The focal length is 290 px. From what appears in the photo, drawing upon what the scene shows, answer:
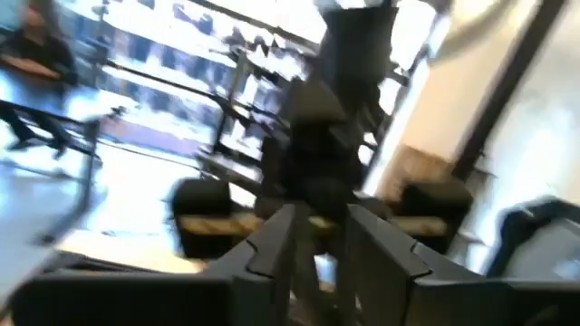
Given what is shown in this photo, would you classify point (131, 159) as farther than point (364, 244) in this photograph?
Yes

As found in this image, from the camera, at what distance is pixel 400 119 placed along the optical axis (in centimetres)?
347.3

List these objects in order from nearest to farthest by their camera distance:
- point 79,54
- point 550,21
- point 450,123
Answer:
point 550,21, point 79,54, point 450,123

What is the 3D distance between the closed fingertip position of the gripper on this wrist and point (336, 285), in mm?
60

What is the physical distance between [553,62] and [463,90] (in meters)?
0.780

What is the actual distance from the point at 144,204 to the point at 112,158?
0.826 m

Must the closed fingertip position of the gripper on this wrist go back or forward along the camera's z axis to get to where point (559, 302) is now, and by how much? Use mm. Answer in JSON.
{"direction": "back", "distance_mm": 75}

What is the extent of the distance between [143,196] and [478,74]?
3.440m

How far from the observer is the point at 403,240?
2.93 inches

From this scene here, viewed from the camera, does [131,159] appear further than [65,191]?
Yes

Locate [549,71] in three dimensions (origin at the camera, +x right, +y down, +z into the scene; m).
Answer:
(2.501, -0.923, 2.825)

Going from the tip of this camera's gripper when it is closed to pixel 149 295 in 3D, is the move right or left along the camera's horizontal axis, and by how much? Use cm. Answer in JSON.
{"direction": "left", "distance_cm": 2.7}

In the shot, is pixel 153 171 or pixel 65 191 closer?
pixel 65 191

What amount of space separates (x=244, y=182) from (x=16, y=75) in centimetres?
181.7

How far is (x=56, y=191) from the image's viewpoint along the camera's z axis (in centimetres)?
214.5

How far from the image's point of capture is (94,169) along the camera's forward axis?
1.996 meters

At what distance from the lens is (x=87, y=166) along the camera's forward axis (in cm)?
196.9

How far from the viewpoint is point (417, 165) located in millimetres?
3436

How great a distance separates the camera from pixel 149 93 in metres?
3.067

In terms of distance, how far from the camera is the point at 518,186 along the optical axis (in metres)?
3.074

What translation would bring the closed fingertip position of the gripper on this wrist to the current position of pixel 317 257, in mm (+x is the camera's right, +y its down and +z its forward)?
(3, 31, 50)

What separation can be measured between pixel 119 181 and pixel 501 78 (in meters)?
2.752

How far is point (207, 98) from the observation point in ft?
10.474

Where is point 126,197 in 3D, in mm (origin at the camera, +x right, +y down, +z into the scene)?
(-1341, 259, 2350)

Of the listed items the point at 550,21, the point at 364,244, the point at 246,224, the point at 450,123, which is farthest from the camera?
the point at 450,123

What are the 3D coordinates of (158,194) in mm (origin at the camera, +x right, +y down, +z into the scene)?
(-1176, 249, 2554)

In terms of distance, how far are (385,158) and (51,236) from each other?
322.1 cm
